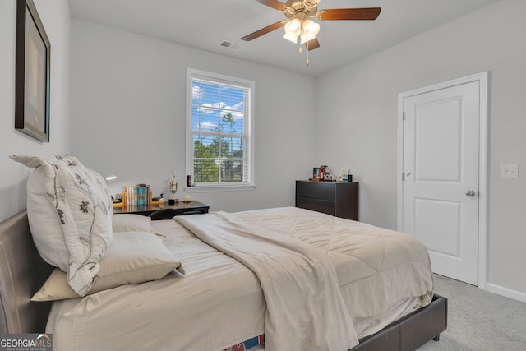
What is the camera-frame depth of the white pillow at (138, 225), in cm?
172.4
